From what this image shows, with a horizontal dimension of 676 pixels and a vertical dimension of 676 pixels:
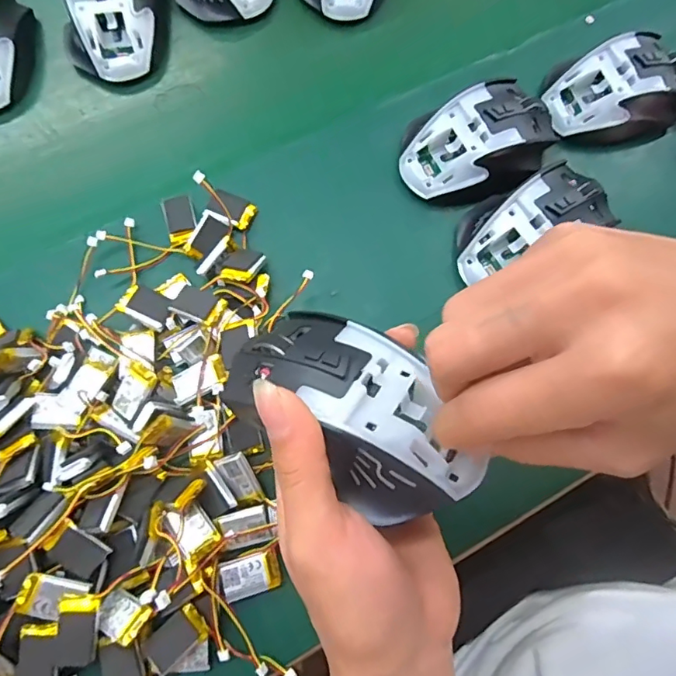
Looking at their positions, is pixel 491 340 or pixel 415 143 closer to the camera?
pixel 491 340

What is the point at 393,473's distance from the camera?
192 millimetres

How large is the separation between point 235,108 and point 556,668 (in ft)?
1.495

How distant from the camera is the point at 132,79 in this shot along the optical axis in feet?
1.292

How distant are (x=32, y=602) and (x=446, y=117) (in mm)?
379

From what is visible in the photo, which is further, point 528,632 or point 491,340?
point 528,632

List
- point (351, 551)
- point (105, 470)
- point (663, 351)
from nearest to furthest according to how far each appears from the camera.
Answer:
point (663, 351) → point (351, 551) → point (105, 470)

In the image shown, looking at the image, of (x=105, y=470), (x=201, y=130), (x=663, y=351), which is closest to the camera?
(x=663, y=351)

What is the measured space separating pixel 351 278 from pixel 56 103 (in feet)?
0.877

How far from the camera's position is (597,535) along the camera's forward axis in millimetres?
451

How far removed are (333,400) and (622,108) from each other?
31.9cm

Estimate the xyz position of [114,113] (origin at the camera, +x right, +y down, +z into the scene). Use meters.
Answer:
(-0.170, -0.171, 0.385)

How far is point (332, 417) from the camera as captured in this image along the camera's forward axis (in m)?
0.192

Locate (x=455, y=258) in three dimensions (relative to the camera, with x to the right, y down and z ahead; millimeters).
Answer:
(82, -56, 346)

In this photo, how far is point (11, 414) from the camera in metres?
0.288

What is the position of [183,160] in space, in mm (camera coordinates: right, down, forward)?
(-116, -135, 382)

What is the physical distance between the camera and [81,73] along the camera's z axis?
397mm

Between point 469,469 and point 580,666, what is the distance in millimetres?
219

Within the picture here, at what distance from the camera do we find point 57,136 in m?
0.381

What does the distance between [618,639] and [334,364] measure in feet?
0.945

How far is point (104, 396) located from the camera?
30.4 cm

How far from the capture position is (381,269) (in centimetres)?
35.4

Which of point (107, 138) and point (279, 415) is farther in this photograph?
point (107, 138)
